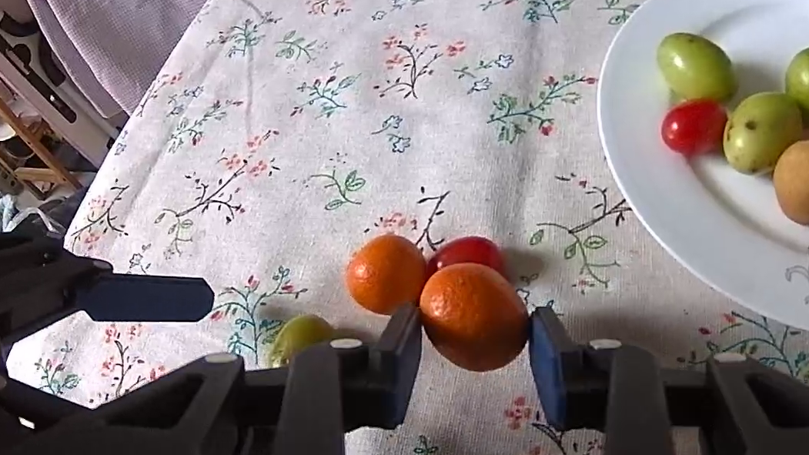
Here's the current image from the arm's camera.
**Question:** Determine whether the orange at pixel (473, 311) is narrower than 12 mm.
**Answer:** Nope.

**Question:** Find the depth of the orange at pixel (473, 311). Reply in plain English.
**Answer:** Looks like 141 mm.

**Question:** Depth reading at the red cherry tomato at pixel (691, 130)? Reply in plain English.
**Answer:** 202 mm from the camera.

**Question:** What's the spatial distance between the red cherry tomato at pixel (691, 130) and the plate at pixel (712, 217)? Reply in plain English.
**Answer:** About 34 mm.

